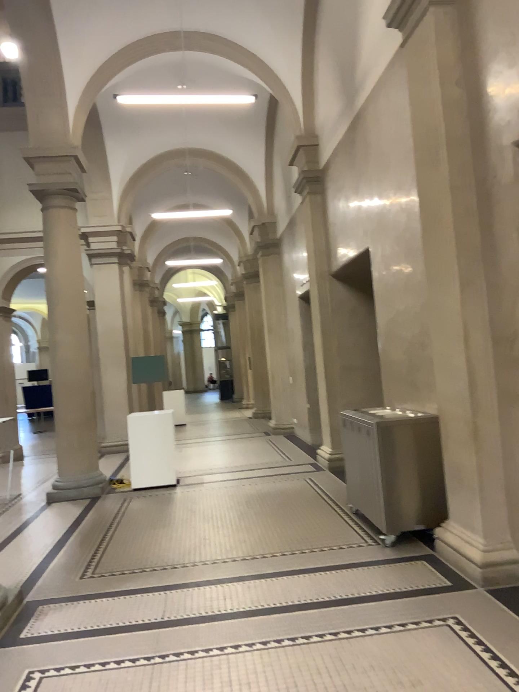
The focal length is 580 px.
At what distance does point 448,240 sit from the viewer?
4.02 metres

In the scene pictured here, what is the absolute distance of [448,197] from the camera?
13.1 ft

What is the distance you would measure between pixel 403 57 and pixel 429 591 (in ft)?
12.8

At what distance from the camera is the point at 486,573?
12.3 feet

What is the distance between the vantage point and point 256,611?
3.64 metres

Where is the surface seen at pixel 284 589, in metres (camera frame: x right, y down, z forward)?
(0.17, 1.72, 3.95)

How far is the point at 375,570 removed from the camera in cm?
416

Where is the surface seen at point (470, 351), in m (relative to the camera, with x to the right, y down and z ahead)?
(1.44, 0.09, 3.92)

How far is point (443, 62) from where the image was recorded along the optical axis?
3969 millimetres

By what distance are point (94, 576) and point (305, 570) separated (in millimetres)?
1604

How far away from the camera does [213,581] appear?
4168 mm

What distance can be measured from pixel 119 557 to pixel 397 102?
4.48 meters

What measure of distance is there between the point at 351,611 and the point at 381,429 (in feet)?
5.27

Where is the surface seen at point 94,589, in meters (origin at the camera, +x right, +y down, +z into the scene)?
(-1.18, 1.81, 4.15)

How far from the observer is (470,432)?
3.95 m

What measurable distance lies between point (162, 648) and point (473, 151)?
142 inches

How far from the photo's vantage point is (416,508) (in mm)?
4508
